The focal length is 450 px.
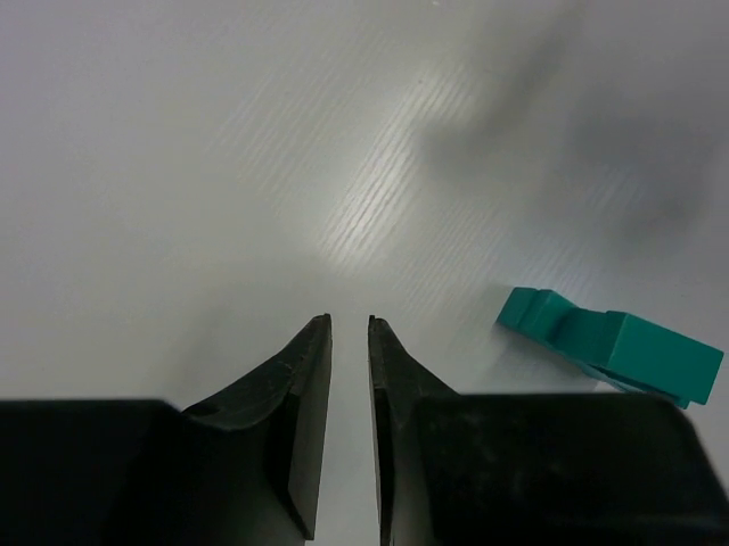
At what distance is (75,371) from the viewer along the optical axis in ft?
0.781

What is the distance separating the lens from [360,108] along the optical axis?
0.258m

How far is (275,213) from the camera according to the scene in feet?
0.825

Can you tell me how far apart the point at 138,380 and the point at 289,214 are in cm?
12.3

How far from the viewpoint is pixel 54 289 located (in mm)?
237

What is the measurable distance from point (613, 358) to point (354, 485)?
0.519 ft

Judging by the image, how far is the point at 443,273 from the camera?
0.264 metres

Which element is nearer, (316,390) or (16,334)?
(316,390)

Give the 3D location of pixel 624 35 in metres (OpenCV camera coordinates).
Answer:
(0.162, -0.150, 0.279)

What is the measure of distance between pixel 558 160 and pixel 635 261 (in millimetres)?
80

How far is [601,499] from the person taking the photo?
2.9cm

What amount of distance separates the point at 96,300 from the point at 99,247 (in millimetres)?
29

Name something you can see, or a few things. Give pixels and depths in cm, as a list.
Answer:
- tower [604,347]: 19.1 cm

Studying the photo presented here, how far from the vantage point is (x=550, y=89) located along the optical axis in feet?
0.895

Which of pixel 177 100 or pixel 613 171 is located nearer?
pixel 177 100

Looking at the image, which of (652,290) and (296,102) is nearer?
(296,102)

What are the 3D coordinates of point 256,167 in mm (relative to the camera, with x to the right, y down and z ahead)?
(-63, -59, 250)

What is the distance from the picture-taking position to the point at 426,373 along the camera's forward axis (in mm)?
96
